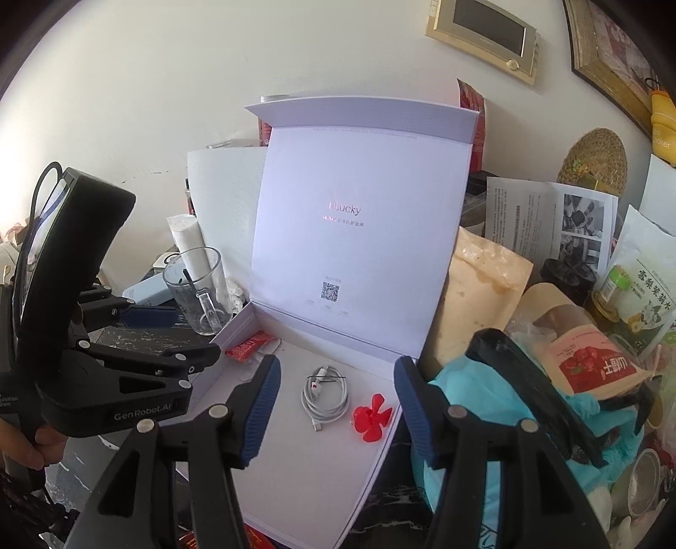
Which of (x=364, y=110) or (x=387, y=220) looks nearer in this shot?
(x=364, y=110)

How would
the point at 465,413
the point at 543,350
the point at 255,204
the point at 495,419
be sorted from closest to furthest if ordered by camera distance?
1. the point at 465,413
2. the point at 495,419
3. the point at 543,350
4. the point at 255,204

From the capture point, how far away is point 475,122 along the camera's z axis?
0.495 feet

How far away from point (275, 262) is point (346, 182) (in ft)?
0.411

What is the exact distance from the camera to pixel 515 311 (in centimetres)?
19.4

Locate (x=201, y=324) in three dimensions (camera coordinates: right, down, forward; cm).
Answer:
(-19.2, 4.5, 33.4)

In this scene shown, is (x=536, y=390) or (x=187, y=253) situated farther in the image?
(x=187, y=253)

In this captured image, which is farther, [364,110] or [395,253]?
[395,253]

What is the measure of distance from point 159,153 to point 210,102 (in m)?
0.179

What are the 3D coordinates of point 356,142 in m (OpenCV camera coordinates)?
(0.020, -0.151, 0.230)

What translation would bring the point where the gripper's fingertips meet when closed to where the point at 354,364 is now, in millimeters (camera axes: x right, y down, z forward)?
(22, 53, 185)

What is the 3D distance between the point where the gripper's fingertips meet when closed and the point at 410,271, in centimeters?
14.5

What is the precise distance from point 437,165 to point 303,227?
15.4 centimetres

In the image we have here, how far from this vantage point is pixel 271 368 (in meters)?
0.102

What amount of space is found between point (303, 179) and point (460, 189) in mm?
162

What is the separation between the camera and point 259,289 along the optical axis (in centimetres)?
32.3

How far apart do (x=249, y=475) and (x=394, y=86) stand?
61.2cm

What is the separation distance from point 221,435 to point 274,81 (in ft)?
1.746

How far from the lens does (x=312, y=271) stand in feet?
0.931

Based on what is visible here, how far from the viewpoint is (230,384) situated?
293 mm

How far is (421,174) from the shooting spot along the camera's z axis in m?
0.215

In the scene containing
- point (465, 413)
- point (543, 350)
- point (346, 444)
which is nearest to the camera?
point (465, 413)

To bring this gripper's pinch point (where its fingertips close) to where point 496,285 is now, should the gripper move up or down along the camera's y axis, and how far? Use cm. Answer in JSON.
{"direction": "up", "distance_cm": 4.3}

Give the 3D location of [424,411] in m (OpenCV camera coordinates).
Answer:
(0.028, 0.038, 0.074)

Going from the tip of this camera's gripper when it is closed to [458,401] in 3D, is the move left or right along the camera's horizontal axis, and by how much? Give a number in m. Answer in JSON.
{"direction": "right", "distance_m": 0.081}

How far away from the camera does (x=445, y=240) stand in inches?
8.73

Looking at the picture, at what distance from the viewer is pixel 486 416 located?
5.08 inches
